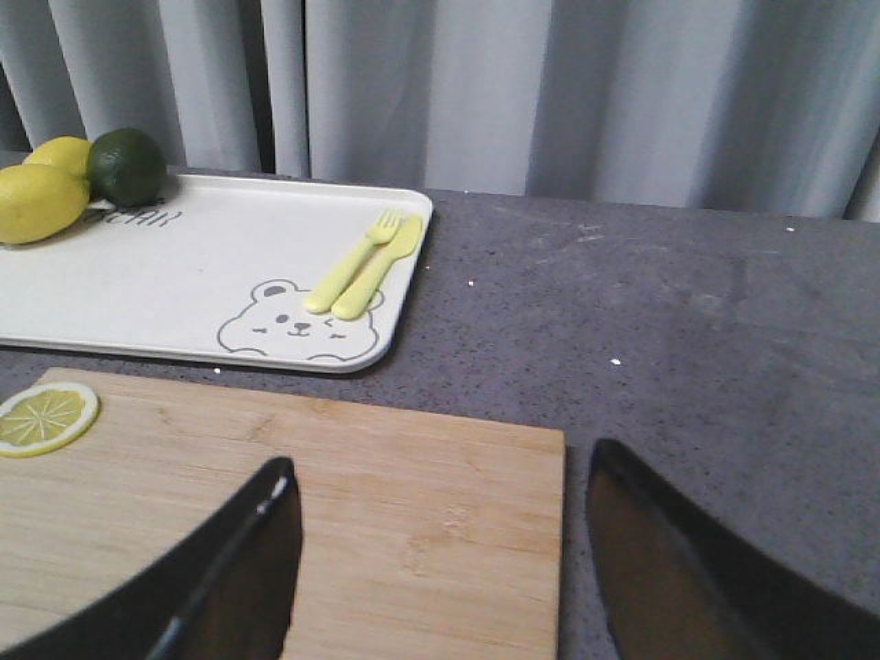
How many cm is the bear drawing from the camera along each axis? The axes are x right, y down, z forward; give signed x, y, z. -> [-11.5, 1.1, 49.0]
